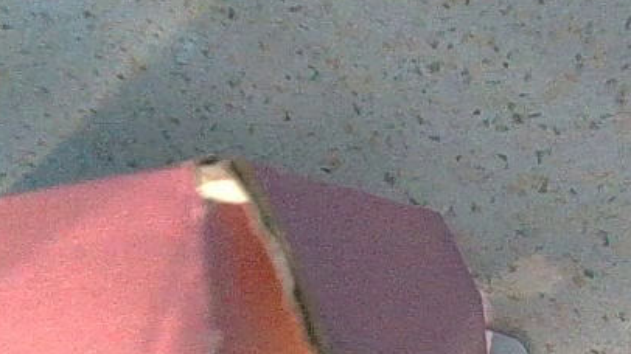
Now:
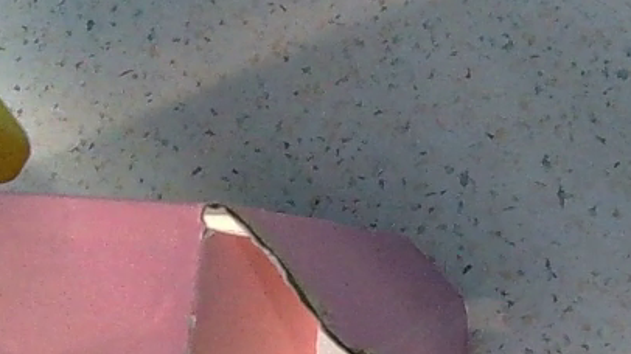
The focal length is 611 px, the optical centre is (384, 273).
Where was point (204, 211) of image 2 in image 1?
moved
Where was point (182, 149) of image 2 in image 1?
hidden
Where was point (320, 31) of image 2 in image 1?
[135, 122]
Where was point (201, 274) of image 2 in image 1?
moved
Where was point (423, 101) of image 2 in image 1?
[252, 157]
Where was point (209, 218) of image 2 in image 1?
moved
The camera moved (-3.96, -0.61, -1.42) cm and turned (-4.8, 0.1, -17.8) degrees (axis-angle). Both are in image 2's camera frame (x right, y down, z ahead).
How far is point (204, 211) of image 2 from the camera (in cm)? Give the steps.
In image 1: it moved, so can't triangulate
Estimated depth ≈ 8.0 cm
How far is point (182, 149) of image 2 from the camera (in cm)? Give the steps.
In image 1: hidden, so can't triangulate
Estimated depth ≈ 22.3 cm
